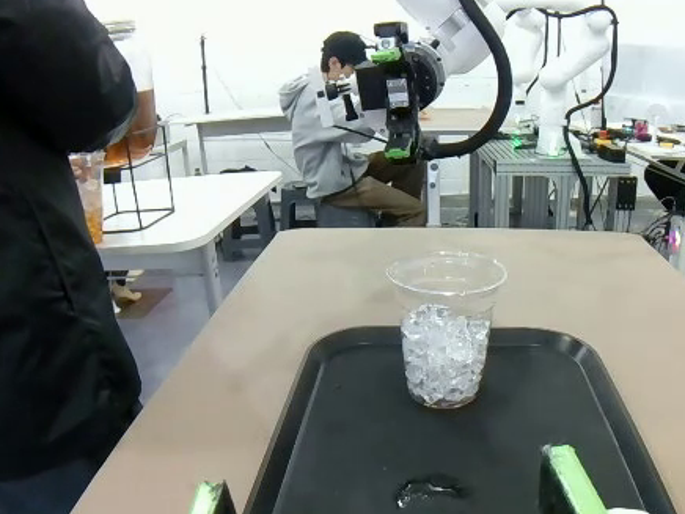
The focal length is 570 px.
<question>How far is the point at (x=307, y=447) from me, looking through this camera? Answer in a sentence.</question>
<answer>Its depth is about 0.404 metres.</answer>
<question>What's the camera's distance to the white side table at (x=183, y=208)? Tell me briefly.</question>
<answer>1.093 metres.</answer>
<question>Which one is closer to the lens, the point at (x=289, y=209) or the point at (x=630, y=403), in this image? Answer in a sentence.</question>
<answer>The point at (x=630, y=403) is in front.</answer>
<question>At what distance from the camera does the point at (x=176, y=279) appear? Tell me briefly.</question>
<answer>3.251 metres or so.</answer>
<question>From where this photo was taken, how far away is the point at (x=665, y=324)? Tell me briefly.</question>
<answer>0.553 metres or so.</answer>
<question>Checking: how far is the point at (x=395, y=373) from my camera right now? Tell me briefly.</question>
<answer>0.496 metres or so.</answer>
